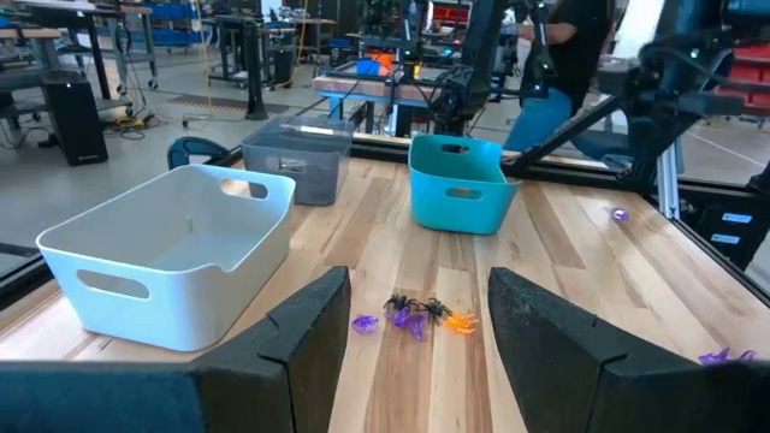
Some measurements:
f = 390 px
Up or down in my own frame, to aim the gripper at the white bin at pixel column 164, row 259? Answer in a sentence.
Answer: To aim directly at the white bin at pixel column 164, row 259, the end effector must shift, in its own frame, down.
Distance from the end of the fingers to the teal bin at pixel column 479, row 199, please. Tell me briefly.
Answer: 39.6 cm, roughly.
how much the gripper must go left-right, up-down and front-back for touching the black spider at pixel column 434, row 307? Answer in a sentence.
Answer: The black spider at pixel column 434, row 307 is 3.4 cm to the right, 15.0 cm down and 22.6 cm forward.
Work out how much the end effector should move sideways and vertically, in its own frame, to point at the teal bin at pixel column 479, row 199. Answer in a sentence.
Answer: To center the teal bin at pixel column 479, row 199 on the tool axis, the gripper moves 10.3 cm to the right and 8.7 cm down.
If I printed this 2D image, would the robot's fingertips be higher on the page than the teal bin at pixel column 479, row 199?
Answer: No.
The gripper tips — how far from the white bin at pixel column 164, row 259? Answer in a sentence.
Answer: It measures 38.5 cm.
